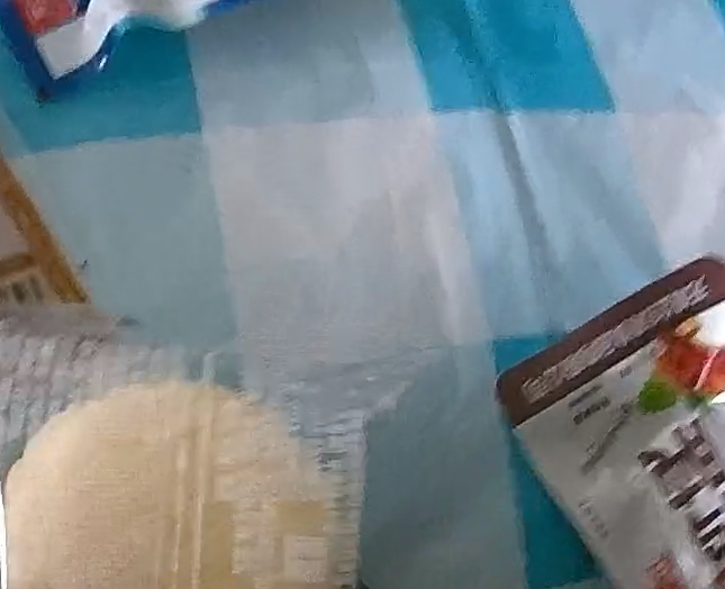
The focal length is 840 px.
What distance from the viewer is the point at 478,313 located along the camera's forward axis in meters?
0.185

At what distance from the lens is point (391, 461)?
0.553ft

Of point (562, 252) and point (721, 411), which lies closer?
point (721, 411)

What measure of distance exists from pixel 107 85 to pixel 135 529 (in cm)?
11.6

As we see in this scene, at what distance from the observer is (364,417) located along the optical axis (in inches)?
5.10

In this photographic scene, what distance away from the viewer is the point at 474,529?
0.168 m

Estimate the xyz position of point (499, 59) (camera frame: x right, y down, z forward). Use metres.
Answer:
(0.038, -0.061, 0.214)

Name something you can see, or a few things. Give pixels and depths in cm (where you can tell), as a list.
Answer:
- blue-and-white checked cloth (388, 146): 19.6 cm
- clear wrapper (163, 540)

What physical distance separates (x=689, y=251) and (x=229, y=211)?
0.379ft

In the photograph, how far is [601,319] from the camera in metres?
0.182

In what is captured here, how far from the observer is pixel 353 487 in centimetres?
12.6

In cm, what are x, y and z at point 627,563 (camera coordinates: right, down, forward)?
(5.8, 5.4, 16.6)

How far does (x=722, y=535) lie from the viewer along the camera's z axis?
0.547 ft

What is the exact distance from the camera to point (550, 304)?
7.48 inches

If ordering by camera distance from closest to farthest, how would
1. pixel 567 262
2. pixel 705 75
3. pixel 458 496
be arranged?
pixel 458 496, pixel 567 262, pixel 705 75

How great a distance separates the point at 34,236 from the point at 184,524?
0.270 feet

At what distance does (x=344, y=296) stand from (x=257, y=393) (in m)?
0.058

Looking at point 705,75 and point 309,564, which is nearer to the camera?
point 309,564
